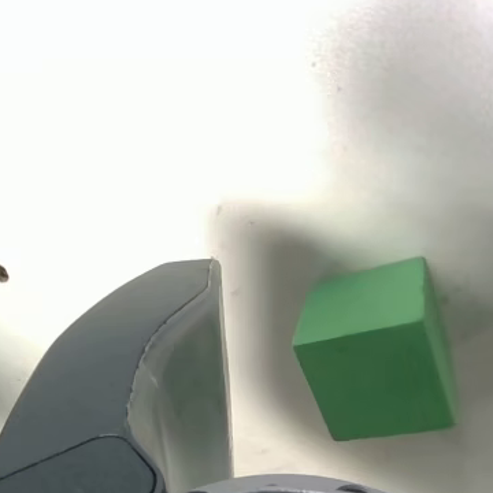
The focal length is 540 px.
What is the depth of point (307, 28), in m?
0.152
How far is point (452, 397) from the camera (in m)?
0.166
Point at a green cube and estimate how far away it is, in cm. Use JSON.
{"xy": [378, 348], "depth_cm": 15.4}
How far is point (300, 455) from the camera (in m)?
0.243
